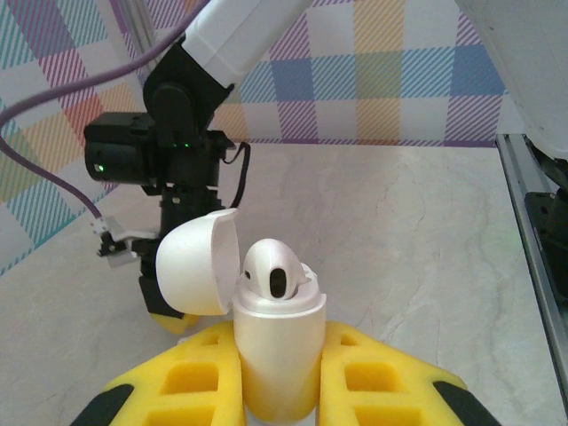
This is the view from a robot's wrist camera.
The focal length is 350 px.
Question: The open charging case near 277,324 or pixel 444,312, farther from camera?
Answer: Pixel 444,312.

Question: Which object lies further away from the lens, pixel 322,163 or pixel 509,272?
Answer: Pixel 322,163.

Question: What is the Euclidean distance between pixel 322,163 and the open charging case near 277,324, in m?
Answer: 0.617 m.

